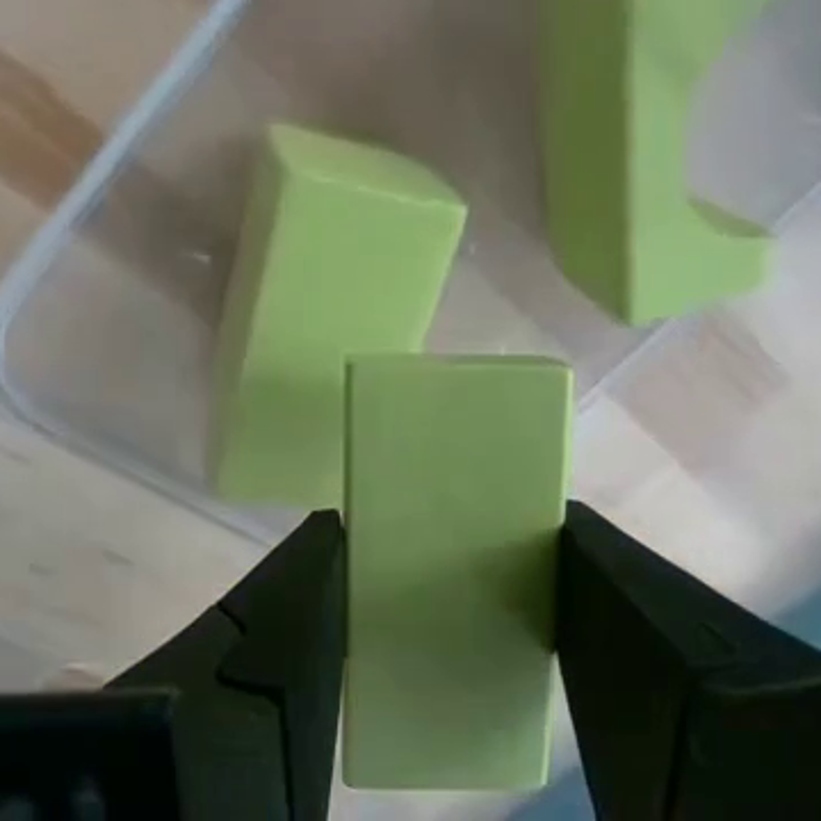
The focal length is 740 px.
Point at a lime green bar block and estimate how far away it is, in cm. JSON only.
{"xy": [354, 215], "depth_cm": 11.3}
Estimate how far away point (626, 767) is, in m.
0.070
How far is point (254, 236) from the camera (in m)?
0.120
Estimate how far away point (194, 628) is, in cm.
7.0
